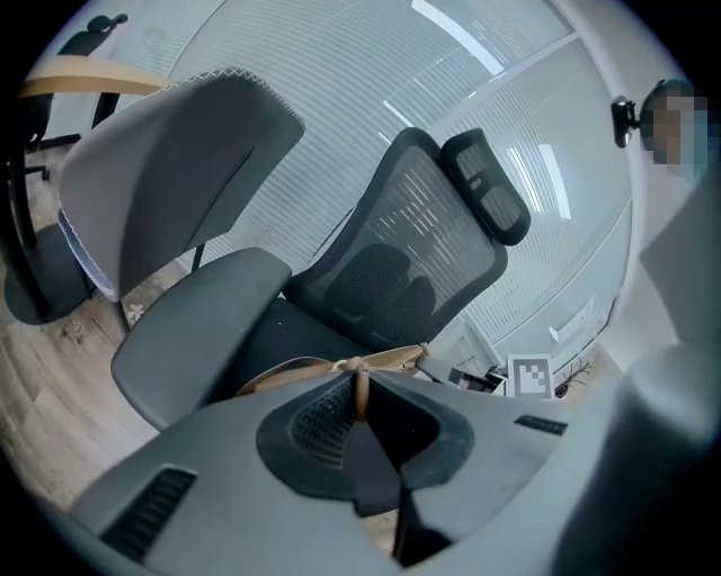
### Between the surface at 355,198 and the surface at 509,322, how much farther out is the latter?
Around 268mm

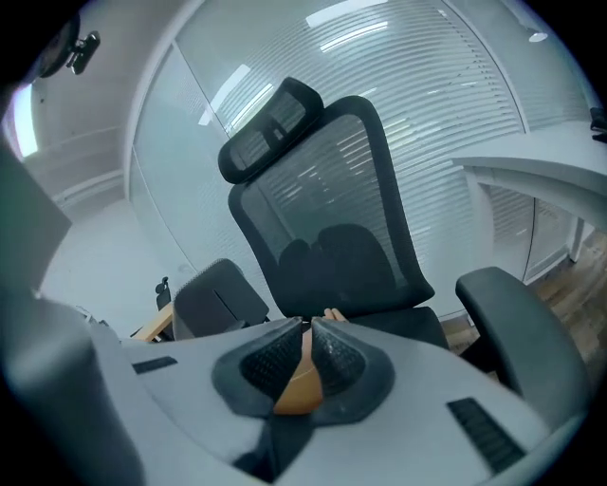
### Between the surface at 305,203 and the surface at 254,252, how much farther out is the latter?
Around 117mm

